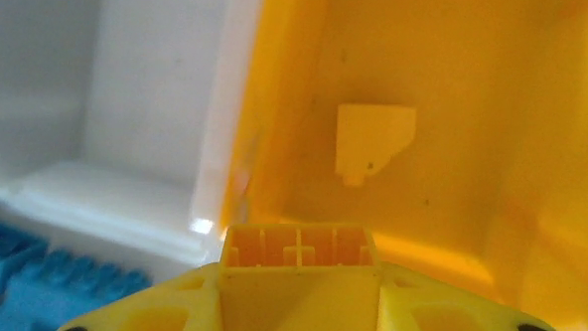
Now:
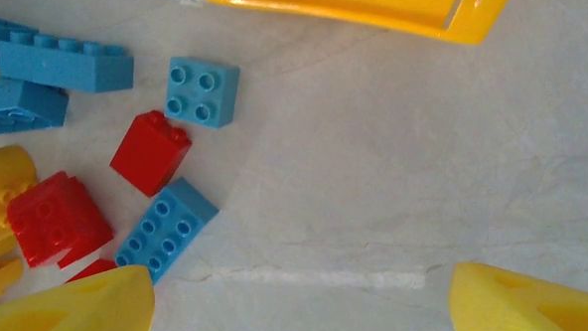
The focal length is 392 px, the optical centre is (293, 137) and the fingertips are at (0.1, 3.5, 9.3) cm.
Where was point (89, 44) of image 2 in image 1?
[110, 287]
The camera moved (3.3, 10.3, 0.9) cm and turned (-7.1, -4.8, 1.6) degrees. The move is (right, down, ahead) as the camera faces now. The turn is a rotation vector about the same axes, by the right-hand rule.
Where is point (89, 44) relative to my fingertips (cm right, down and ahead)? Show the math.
Same point in image 1: (110, 287)
Lens distortion: small
With the camera's turn undone = (110, 287) rotated by (7.1, 4.8, -1.6) degrees = (158, 234)
Shift in y = 234 - 44 = 190 px
Pixels from centre = 234 - 137 = 97 px
Depth = (focal length * move down - pixels from centre * move ahead) / shift = (392 * 10.3 - 97 * 0.9) / 190 = (4037.6 - 87.3) / 190 = 3950.3 / 190 = 20.8 cm
Right of the camera = (x - centre x) * depth / focal length = (89 - 293) * 20.8 / 392 = -10.8 cm
Down from the camera = (y - centre y) * depth / focal length = (44 - 137) * 20.8 / 392 = -4.9 cm
From the fingertips = (right, down, depth) - fingertips = (-10.8, -4.9, 20.8) - (0.1, 3.5, 9.3) = (-10.9, -8.4, 11.5) cm
Is that point where the fingertips would close? no
